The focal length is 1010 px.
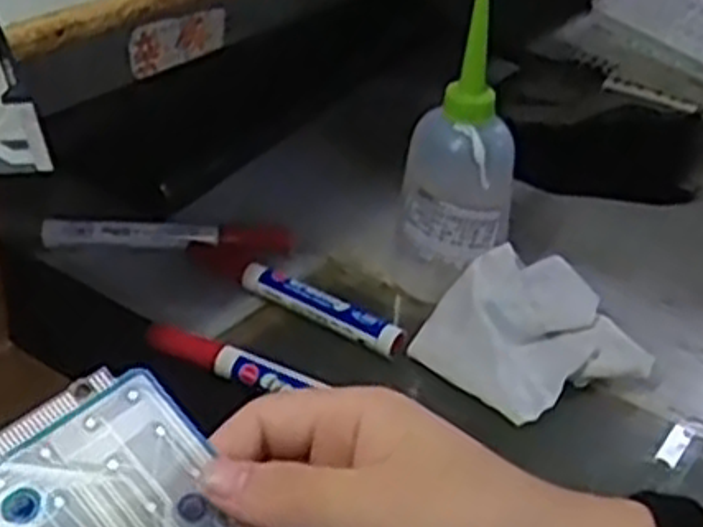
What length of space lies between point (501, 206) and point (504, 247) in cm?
2.6

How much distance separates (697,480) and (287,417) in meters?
0.247

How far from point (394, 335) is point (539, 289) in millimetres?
94

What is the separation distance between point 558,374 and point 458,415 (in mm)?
57

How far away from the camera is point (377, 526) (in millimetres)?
316

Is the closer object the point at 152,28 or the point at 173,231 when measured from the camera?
the point at 152,28

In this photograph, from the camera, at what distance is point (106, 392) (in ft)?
1.127

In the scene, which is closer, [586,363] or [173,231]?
[586,363]

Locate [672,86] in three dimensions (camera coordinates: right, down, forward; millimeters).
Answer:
(212, -117, 662)

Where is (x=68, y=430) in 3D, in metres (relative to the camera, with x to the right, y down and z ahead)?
(-0.093, 0.055, 0.335)

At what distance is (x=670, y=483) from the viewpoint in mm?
492

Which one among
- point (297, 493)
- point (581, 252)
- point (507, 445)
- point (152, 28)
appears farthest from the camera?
point (581, 252)

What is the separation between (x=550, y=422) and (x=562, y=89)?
0.938ft

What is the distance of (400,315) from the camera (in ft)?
1.918

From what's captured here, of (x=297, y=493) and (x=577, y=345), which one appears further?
(x=577, y=345)

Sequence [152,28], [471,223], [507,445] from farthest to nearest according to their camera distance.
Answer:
1. [471,223]
2. [507,445]
3. [152,28]

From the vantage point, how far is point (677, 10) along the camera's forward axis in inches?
28.33

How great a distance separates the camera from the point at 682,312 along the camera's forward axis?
0.594m

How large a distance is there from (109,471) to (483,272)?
27.5 cm

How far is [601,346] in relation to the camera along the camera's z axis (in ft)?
1.763

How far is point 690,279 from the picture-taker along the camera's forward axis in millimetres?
667

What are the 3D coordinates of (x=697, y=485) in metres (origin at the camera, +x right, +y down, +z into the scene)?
(0.172, 0.110, 0.492)

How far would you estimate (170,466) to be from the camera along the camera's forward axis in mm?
336
